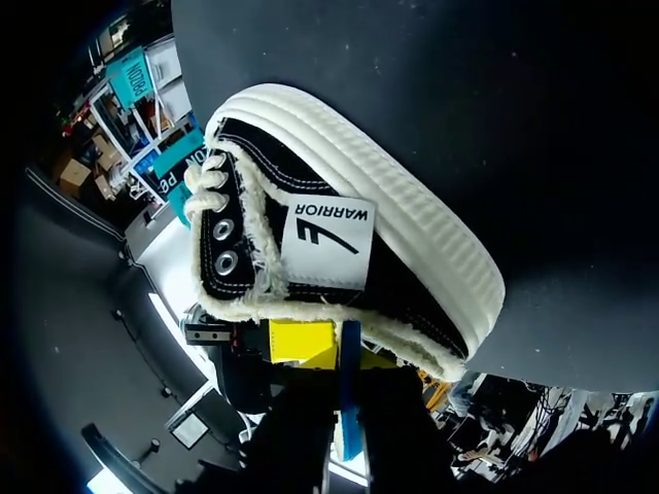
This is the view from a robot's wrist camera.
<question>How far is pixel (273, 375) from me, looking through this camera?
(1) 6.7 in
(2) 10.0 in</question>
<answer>1</answer>
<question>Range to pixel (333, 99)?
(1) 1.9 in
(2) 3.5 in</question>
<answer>2</answer>
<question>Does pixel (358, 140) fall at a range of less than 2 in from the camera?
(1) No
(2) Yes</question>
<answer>1</answer>
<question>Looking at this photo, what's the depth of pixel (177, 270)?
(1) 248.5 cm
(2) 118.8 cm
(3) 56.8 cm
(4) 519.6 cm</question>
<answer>1</answer>
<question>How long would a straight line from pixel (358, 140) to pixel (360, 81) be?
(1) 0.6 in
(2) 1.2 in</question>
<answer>2</answer>
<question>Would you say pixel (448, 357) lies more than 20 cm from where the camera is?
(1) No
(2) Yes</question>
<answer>1</answer>
